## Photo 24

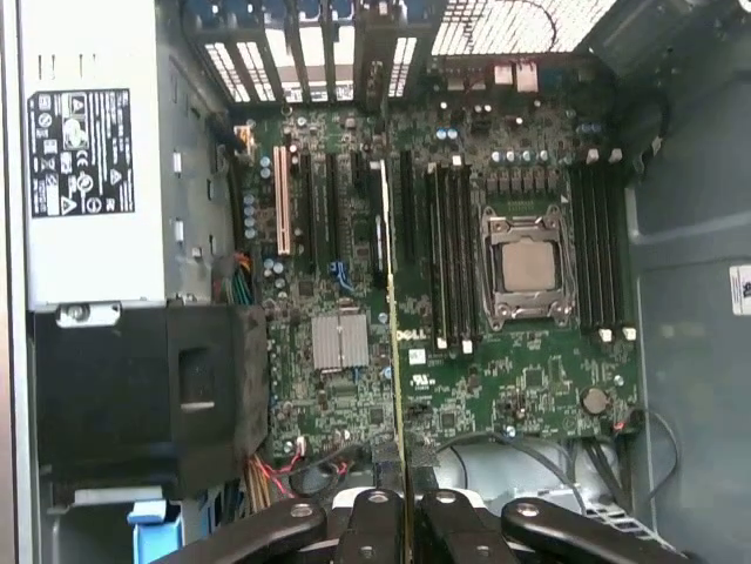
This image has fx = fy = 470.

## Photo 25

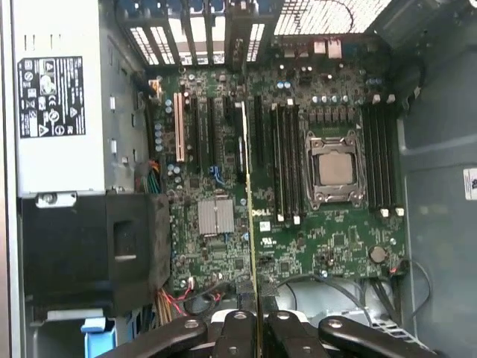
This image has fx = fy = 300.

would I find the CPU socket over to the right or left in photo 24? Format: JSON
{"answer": "right"}
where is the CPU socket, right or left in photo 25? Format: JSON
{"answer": "right"}
